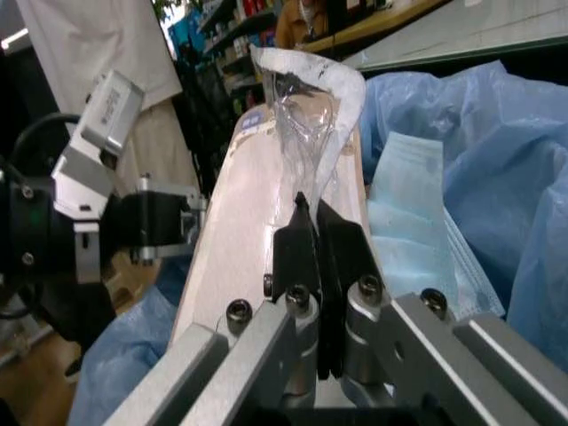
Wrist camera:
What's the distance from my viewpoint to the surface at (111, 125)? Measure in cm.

18.9

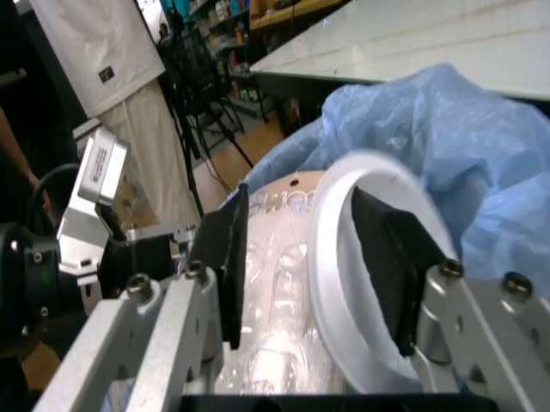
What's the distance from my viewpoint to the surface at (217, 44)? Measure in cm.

340.8

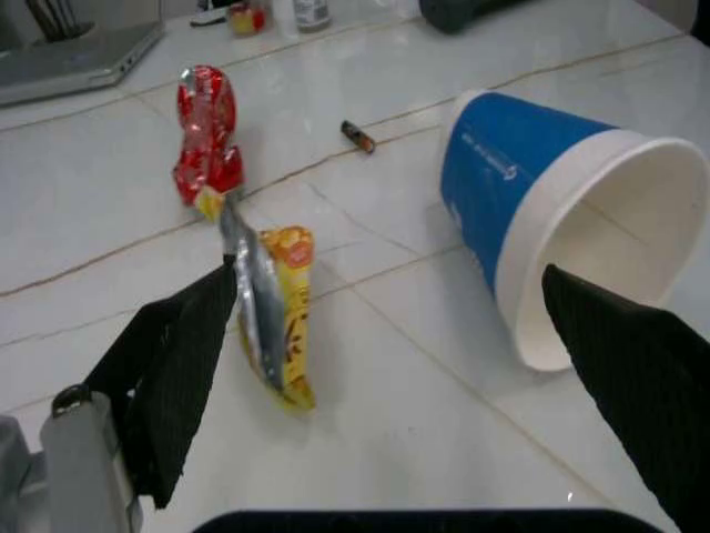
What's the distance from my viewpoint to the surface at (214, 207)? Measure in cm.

19.4

